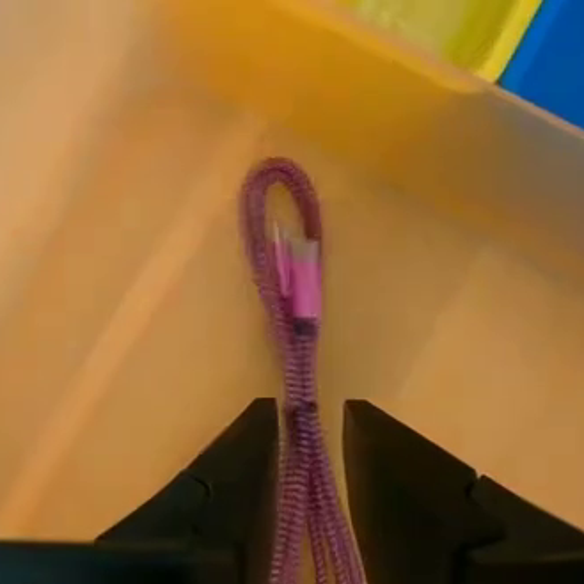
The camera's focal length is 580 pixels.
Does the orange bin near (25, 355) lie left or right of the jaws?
left

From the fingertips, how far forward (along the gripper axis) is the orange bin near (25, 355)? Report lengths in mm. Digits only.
79

